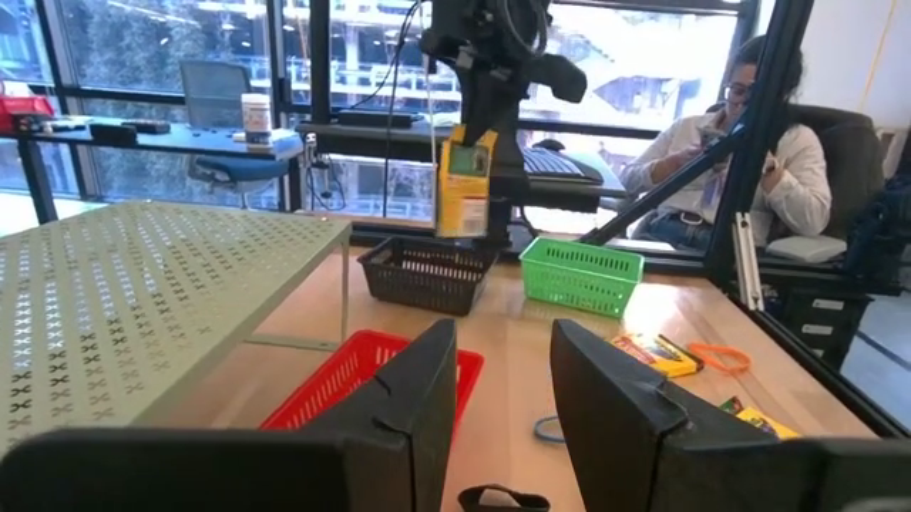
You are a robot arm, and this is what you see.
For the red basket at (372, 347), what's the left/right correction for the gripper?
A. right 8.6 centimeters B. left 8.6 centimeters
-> B.
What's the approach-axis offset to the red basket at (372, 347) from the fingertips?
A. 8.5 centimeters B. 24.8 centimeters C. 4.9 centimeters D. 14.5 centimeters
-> B.
